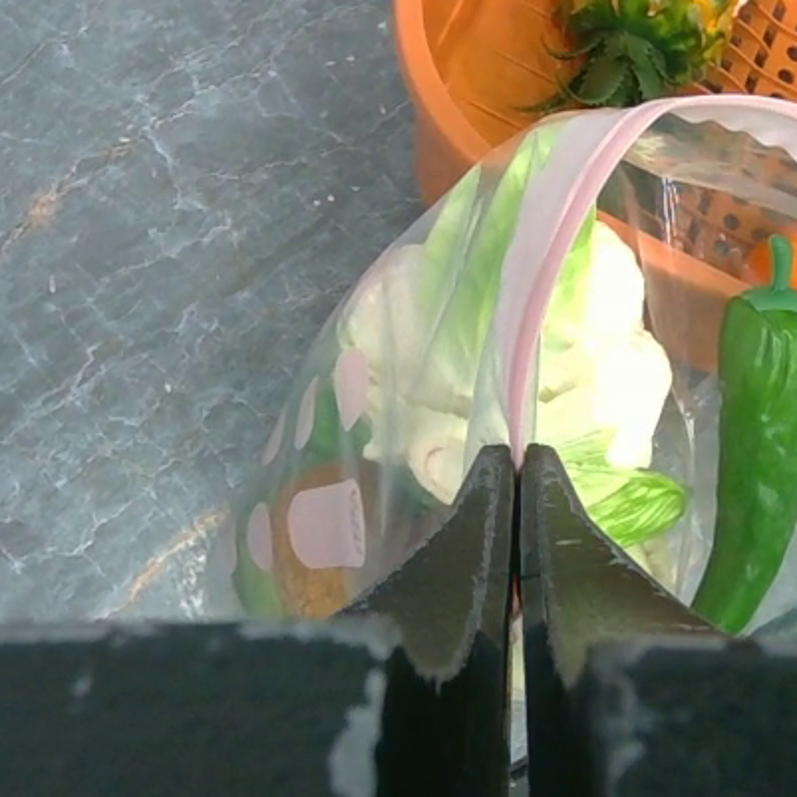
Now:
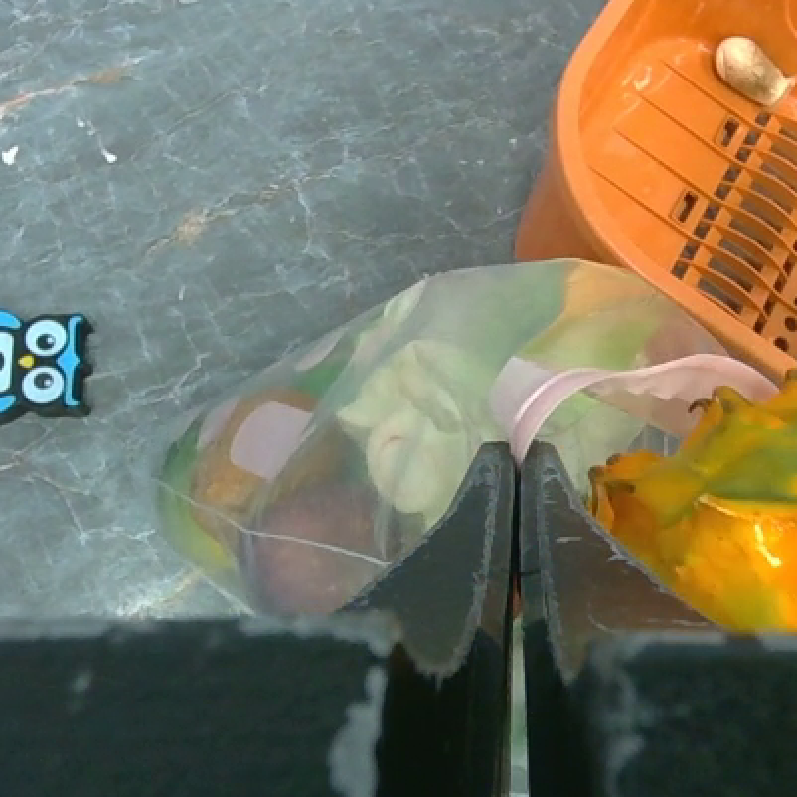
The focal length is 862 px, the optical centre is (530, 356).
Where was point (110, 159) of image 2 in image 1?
out of view
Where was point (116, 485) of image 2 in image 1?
[38, 505]
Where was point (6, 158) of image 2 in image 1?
out of view
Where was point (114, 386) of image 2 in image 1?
[5, 403]
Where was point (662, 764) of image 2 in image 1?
on the gripper
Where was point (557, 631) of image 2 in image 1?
on the gripper
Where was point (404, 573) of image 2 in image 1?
on the gripper
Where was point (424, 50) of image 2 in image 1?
out of view
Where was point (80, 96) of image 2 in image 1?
out of view
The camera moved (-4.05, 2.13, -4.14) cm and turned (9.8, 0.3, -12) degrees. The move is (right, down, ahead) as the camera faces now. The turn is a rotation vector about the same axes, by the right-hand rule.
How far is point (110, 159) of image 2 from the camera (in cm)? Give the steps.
Same point in image 1: out of view, so can't triangulate
Depth ≈ 45.3 cm
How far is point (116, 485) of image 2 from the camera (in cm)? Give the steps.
Same point in image 1: (38, 505)
Lens distortion: small
With the camera's turn undone = (38, 505) rotated by (-9.8, -0.3, 12) degrees = (-22, 550)
Parallax in x = -22 - 116 = -138 px
Pixels from centre = -22 - 530 = -552 px
Depth = (focal length · move right - pixels from centre · move ahead) / parallax = (862 · (-4.05) - (-552) · (-4.14)) / (-138) = (-3491.1 - 2285.28) / (-138) = -5776.38 / (-138) = 41.9 cm
